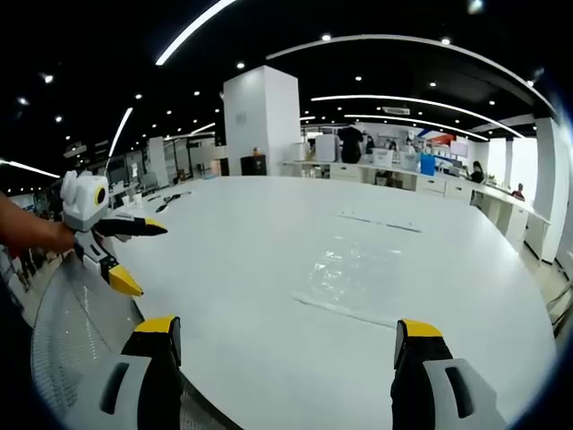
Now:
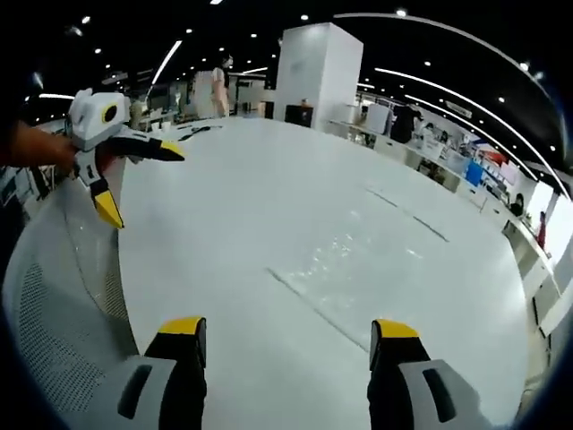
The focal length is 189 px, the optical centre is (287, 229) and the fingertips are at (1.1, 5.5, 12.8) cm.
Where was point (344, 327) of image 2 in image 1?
[368, 318]
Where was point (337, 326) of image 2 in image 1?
[364, 319]
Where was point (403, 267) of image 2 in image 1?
[393, 266]
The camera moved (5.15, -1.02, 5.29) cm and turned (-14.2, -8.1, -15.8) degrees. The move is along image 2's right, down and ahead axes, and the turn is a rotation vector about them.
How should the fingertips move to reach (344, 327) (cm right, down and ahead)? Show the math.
In image 1: (368, 318)
Lens distortion: too large to triangulate
Estimated depth ~ 18.4 cm
Right of the camera ~ 6.4 cm
Down from the camera ~ 11.0 cm
From the fingertips = (right, down, depth) - fingertips = (6.4, 11.0, 18.4) - (1.1, 5.5, 12.8) = (5.3, 5.5, 5.6) cm
Between the fingers? no
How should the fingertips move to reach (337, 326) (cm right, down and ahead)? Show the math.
In image 1: (364, 319)
Lens distortion: too large to triangulate
Estimated depth ~ 18.5 cm
Right of the camera ~ 5.7 cm
Down from the camera ~ 10.8 cm
From the fingertips = (right, down, depth) - fingertips = (5.7, 10.8, 18.5) - (1.1, 5.5, 12.8) = (4.6, 5.3, 5.7) cm
Between the fingers? no
